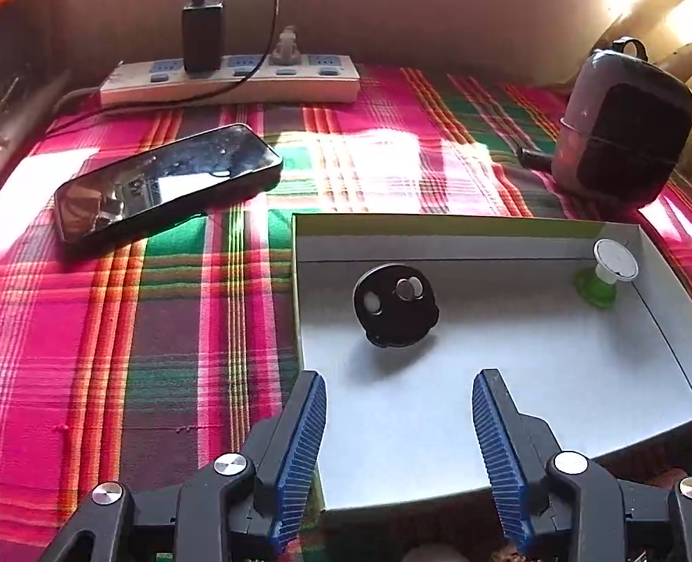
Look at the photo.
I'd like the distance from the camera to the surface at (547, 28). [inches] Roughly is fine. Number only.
19
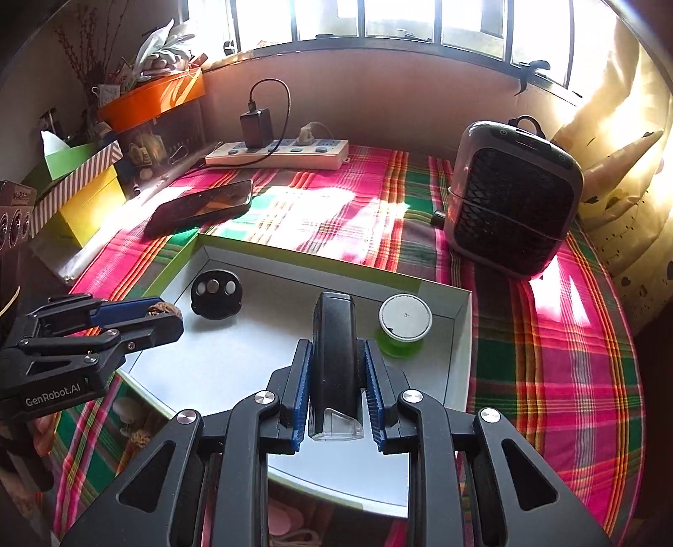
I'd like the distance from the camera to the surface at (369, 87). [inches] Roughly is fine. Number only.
15
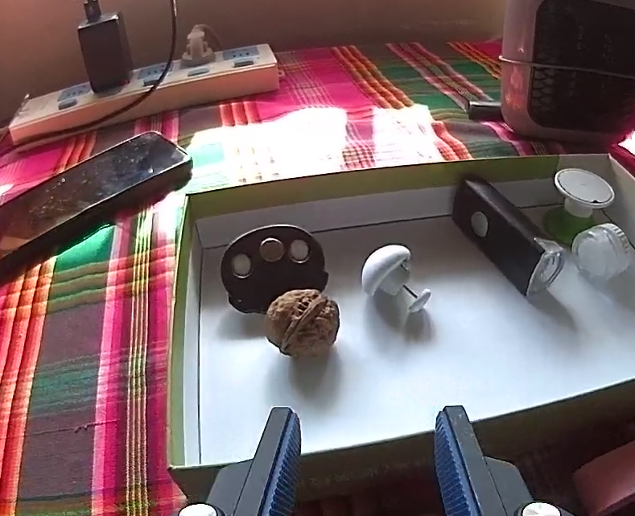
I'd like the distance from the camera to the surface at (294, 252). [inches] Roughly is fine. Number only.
9
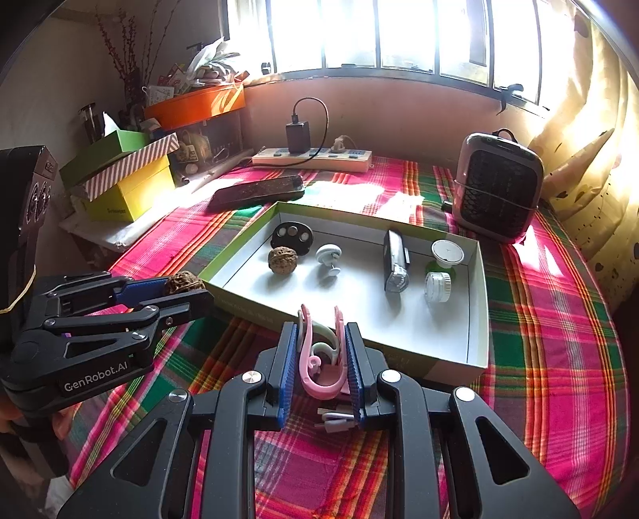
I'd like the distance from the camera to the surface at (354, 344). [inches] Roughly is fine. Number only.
4
